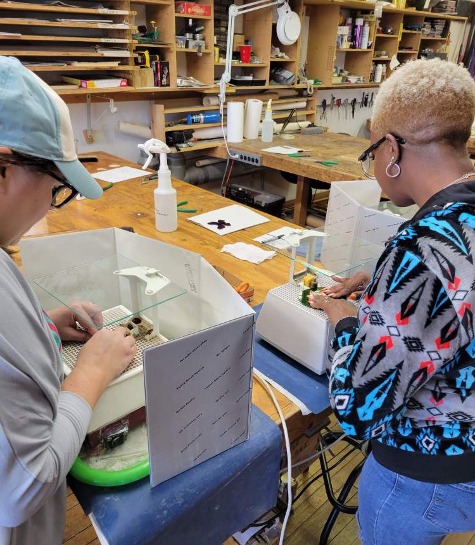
<question>Along whichever side is longest, how long is the spray bottle seen at (163, 187)? Roughly is fine.</question>
<answer>Roughly 0.3 metres.</answer>
<question>Distance of the white paper towel seen at (248, 252) from the lens? Roughly is fine.</question>
<answer>Roughly 1.7 metres.</answer>
